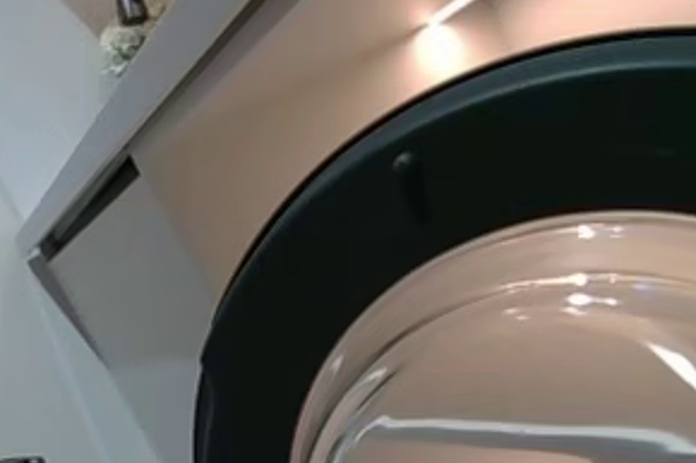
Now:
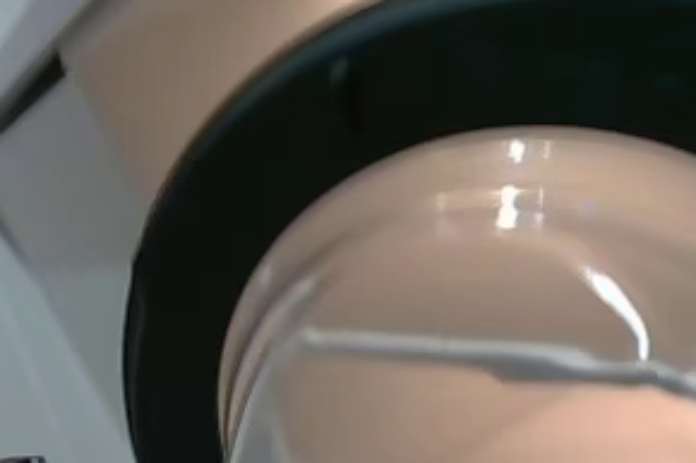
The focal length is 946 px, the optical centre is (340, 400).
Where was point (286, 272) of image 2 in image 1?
[358, 361]
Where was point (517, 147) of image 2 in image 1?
[586, 233]
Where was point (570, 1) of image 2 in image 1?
[634, 82]
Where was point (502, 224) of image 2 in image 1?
[574, 308]
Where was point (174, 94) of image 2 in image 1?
[241, 190]
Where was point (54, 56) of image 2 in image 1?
[126, 159]
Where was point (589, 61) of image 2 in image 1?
[657, 140]
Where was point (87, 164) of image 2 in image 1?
[159, 260]
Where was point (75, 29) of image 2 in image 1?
[146, 133]
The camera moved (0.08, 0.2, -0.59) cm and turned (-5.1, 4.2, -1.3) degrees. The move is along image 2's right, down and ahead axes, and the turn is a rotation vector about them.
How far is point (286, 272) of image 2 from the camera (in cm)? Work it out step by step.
Same point in image 1: (358, 361)
Lens distortion: small
With the camera's turn undone = (358, 361) rotated by (5.1, -4.2, 1.3) degrees = (290, 276)
Disparity in x = 290 - 286 = 4 px, too small to triangulate
Estimated depth ≈ 37.6 cm
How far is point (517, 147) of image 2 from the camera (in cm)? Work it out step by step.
Same point in image 1: (586, 233)
Lens distortion: small
With the camera's turn undone = (586, 233) rotated by (5.1, -4.2, 1.3) degrees = (522, 153)
Disparity in y = 153 - 147 = 6 px, too small to triangulate
Estimated depth ≈ 32.4 cm
